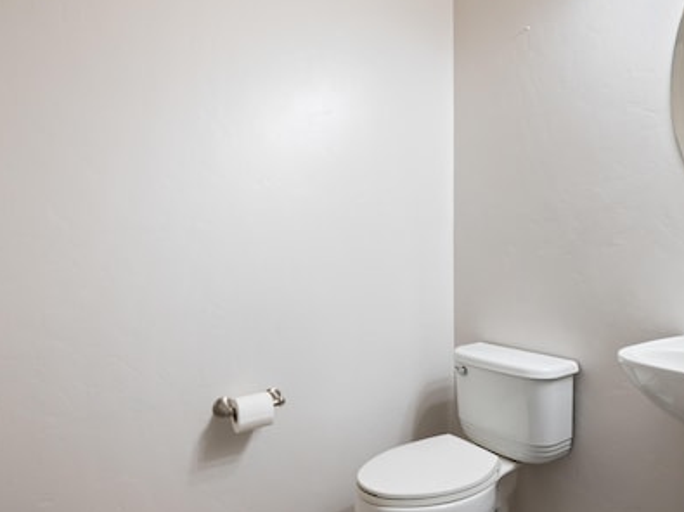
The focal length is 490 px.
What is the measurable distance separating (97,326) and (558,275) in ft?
4.54

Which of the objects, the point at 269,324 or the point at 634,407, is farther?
the point at 269,324

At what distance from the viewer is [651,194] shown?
1307mm

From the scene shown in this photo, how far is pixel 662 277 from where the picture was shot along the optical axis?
4.20 feet

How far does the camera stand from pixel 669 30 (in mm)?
1266

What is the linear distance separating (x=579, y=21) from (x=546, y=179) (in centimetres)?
50

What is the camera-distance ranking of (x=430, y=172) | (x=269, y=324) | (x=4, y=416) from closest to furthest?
(x=4, y=416)
(x=269, y=324)
(x=430, y=172)

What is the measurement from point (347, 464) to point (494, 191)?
1.15m

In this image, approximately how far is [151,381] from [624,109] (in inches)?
62.6

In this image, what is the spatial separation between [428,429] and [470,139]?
1187mm

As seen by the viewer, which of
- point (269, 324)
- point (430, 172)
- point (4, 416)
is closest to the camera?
point (4, 416)

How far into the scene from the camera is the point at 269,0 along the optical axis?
1.65m

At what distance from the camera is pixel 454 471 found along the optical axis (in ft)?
4.48

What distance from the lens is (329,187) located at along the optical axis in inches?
68.5

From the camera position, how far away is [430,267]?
1.95 meters

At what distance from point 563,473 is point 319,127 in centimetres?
144

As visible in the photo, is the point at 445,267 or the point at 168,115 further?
the point at 445,267

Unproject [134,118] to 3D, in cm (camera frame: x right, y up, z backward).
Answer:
(-56, 38, -146)

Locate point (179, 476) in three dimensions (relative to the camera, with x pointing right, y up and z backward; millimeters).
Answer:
(-469, -653, -1514)

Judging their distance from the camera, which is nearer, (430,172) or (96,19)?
(96,19)

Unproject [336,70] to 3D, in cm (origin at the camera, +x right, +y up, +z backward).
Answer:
(-1, 65, -176)

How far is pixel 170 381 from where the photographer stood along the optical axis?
1.50 m

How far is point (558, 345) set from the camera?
5.14ft
